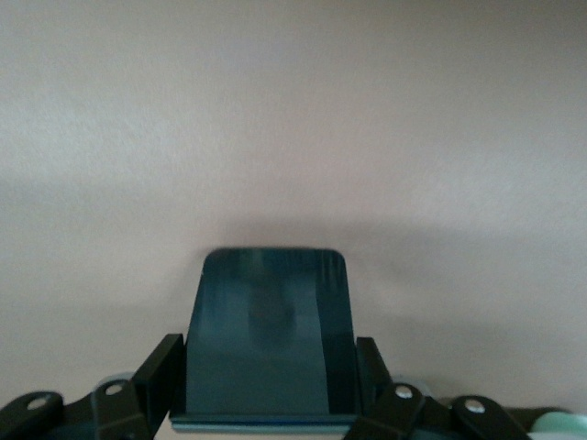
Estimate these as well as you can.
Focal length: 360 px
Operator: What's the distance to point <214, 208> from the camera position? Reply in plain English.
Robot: Maybe 19.3 centimetres.
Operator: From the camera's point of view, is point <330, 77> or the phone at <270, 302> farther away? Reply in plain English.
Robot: That's point <330, 77>.
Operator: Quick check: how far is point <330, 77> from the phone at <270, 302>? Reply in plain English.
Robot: My estimate is 12.4 centimetres.
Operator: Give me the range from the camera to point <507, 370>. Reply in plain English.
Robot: Depth: 21.3 centimetres.
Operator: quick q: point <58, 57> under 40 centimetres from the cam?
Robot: Yep.
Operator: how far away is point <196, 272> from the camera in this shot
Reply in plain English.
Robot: I'd estimate 19.4 centimetres.
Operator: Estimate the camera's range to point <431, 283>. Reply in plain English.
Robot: It's roughly 20.6 centimetres from the lens.
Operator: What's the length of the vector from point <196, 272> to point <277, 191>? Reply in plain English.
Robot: It comes to 6.3 centimetres.
